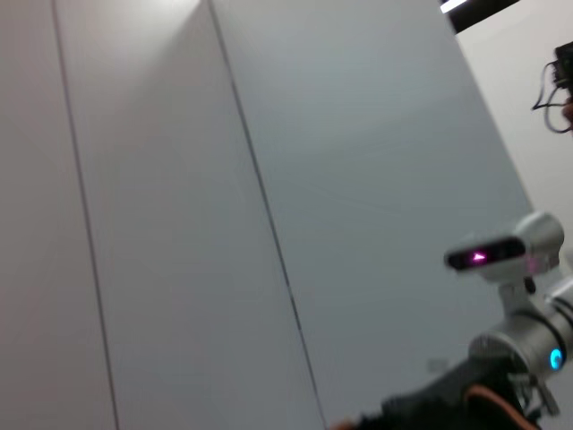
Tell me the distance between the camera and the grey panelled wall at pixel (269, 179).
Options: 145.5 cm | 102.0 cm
102.0 cm

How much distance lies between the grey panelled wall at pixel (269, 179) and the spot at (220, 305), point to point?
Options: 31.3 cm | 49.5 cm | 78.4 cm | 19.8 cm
31.3 cm

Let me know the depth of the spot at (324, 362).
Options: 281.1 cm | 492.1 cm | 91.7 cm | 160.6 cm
91.7 cm

